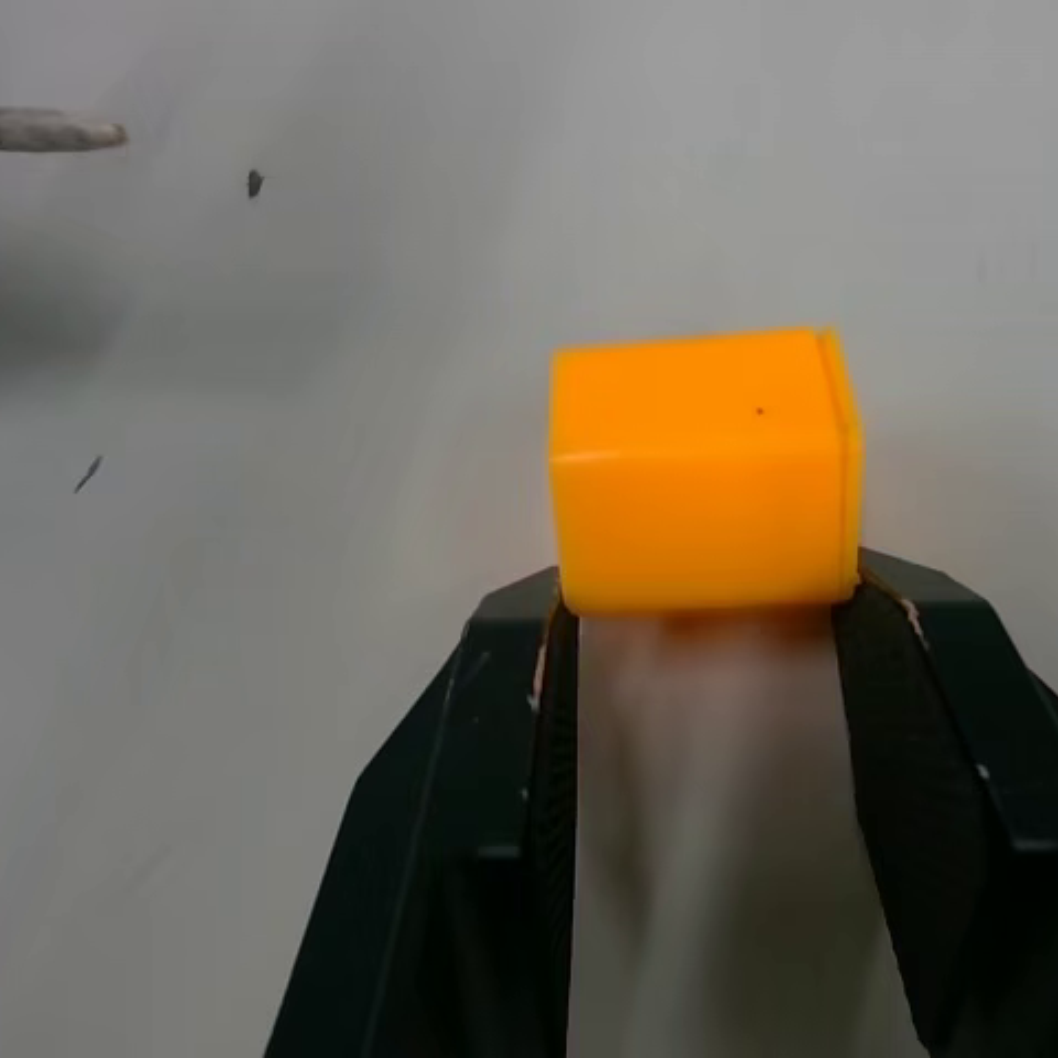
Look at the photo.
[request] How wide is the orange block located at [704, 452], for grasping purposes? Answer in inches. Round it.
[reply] From the image, the width of the orange block located at [704, 452] is estimated at 1 inch.
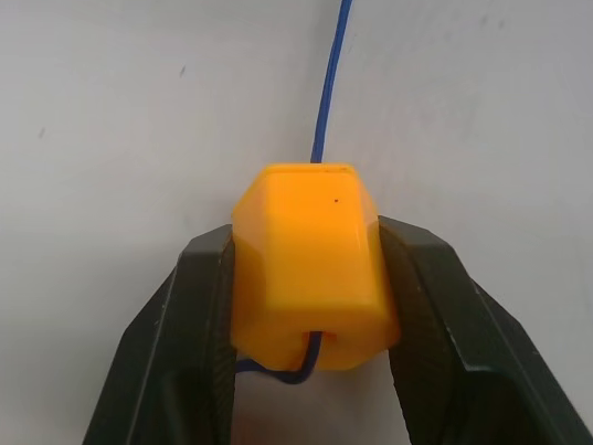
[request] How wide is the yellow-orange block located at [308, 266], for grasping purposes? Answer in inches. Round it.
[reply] From the image, the width of the yellow-orange block located at [308, 266] is estimated at 1 inch.
